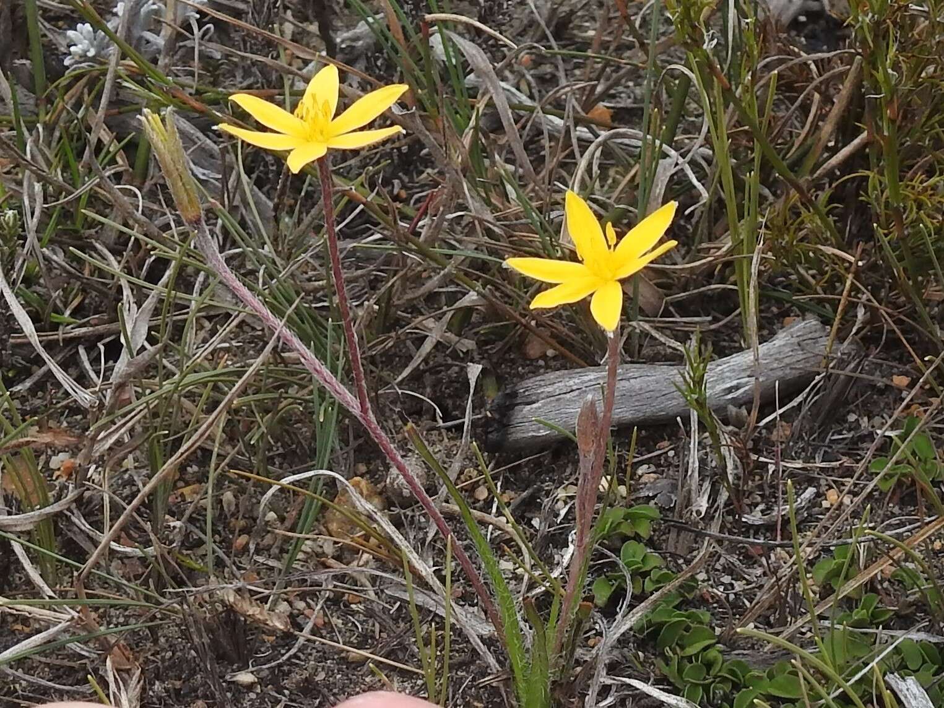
Measure longest side of the hairy flower stem at pixel (350, 405). Answer in cm.
Answer: around 10.0 cm
The yellow flower at pixel (316, 121), length end to end? Answer in cm.
Answer: Somewhere around 3.5 cm.
